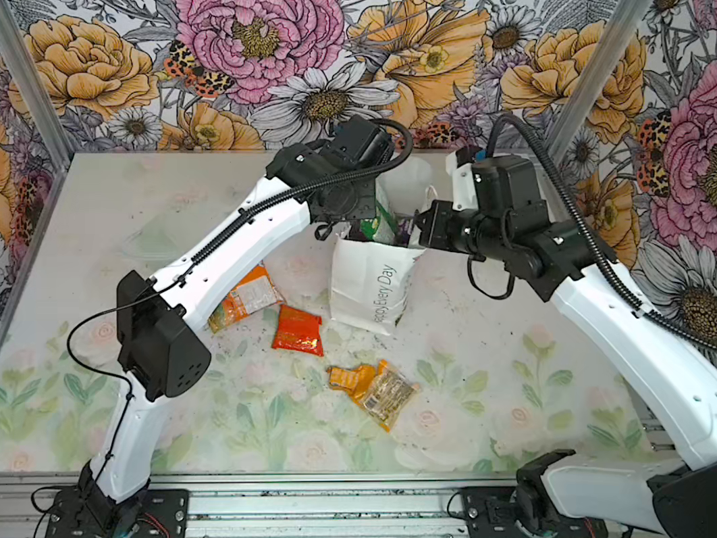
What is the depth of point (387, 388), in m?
0.861
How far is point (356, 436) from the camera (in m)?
0.833
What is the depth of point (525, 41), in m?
1.051
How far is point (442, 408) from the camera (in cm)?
86.2
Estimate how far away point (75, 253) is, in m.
1.045
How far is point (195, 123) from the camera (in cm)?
119.7
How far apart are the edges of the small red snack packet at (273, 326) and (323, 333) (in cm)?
9.2
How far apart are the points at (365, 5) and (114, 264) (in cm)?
71.3
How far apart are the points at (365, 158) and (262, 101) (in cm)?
56.4
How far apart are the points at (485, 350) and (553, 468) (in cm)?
29.0
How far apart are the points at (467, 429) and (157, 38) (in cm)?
91.6
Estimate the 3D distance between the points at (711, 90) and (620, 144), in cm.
23.2
